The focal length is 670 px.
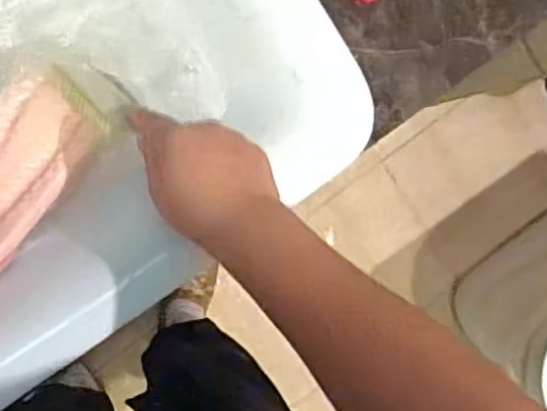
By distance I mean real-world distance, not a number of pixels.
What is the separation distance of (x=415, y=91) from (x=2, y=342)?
45.8 centimetres

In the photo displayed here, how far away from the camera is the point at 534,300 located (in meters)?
1.358

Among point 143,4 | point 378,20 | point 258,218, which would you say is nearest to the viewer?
point 258,218

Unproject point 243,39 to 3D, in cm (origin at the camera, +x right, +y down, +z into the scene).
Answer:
(-2.8, -13.6, 56.8)

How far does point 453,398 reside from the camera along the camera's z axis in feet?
1.218

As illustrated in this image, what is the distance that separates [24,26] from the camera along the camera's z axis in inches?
20.92

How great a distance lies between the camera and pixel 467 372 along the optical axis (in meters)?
0.371

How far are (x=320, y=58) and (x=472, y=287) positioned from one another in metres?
1.036

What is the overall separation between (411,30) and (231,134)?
0.976 feet

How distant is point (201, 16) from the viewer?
564 mm

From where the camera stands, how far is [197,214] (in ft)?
1.486

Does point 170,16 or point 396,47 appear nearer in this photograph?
point 170,16

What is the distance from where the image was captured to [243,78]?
57.2 centimetres

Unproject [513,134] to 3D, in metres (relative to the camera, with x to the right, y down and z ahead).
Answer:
(0.454, -0.139, 1.508)

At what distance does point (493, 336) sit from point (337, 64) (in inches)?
35.59

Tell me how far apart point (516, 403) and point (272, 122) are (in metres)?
0.295

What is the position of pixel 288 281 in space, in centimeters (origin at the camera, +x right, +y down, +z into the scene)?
(0.6, 4.7, 42.9)

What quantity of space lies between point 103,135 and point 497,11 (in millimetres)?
420

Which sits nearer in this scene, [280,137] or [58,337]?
[58,337]

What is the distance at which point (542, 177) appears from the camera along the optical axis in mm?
1586

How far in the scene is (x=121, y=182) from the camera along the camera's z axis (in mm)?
548

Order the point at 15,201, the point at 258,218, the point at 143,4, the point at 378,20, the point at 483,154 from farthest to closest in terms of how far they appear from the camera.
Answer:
the point at 483,154, the point at 378,20, the point at 143,4, the point at 15,201, the point at 258,218

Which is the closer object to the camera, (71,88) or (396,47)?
(71,88)
